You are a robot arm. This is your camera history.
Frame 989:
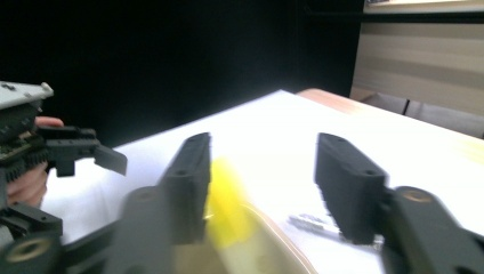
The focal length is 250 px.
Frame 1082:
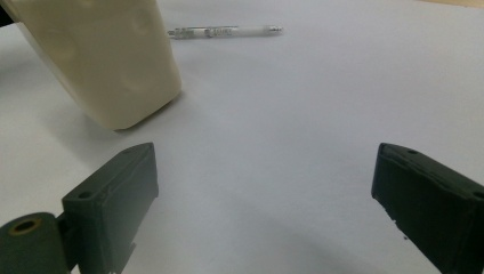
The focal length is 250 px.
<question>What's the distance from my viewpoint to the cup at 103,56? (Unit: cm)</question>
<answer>16.1</answer>
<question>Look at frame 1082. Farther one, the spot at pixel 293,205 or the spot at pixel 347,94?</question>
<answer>spot at pixel 347,94</answer>
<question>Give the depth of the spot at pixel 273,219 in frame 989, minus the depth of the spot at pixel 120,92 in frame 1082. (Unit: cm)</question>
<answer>8.8</answer>
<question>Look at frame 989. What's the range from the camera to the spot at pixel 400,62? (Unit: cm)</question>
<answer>134.9</answer>
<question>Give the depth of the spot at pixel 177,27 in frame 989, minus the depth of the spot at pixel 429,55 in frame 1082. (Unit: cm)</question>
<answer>53.3</answer>
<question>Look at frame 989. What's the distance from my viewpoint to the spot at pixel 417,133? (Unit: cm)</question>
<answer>40.2</answer>
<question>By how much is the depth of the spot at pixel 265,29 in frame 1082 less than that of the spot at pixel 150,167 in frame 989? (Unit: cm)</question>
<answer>10.0</answer>
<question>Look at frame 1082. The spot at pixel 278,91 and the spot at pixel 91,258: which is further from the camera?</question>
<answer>spot at pixel 278,91</answer>
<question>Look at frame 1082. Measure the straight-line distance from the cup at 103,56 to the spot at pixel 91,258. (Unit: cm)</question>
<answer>13.9</answer>
